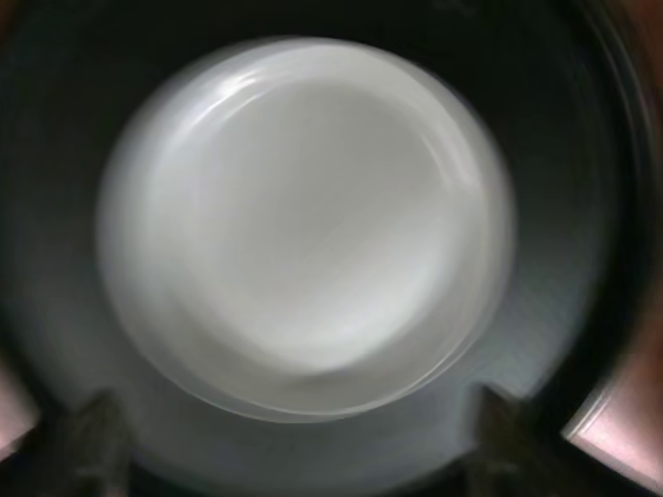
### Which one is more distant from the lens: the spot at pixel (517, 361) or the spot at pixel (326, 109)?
spot at pixel (517, 361)

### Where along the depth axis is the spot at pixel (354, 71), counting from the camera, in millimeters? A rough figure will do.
239

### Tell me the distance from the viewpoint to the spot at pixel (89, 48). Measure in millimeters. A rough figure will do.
222

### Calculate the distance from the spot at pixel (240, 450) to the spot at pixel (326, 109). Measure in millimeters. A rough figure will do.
203

